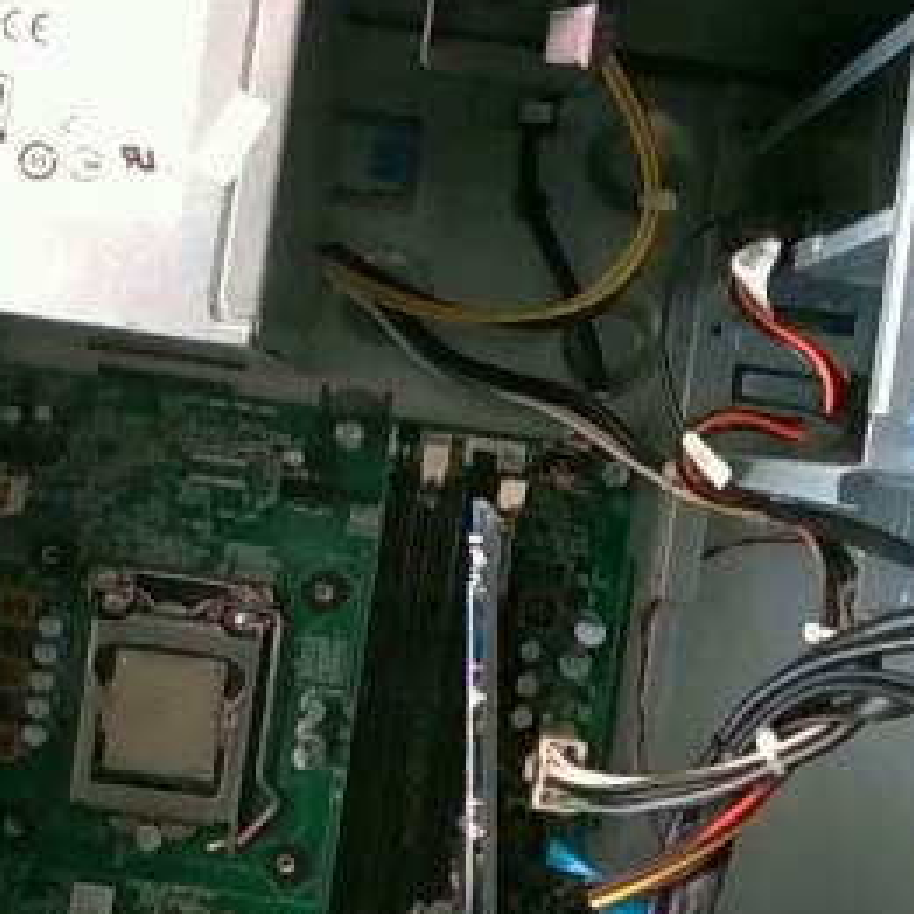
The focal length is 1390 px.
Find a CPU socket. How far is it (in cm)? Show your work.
Pixel: (183, 649)
Edge pixels: (167, 817), (187, 580)
Span in pixels = sqrt((187 - 167)^2 + (817 - 580)^2) = 238 px
True span ≈ 6.4 cm
Depth = focal length * true span / span in pixels = 1390 * 6.4 / 238 = 37.4 cm
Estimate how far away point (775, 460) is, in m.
0.295
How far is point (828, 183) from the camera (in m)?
0.300
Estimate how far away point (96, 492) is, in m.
0.377
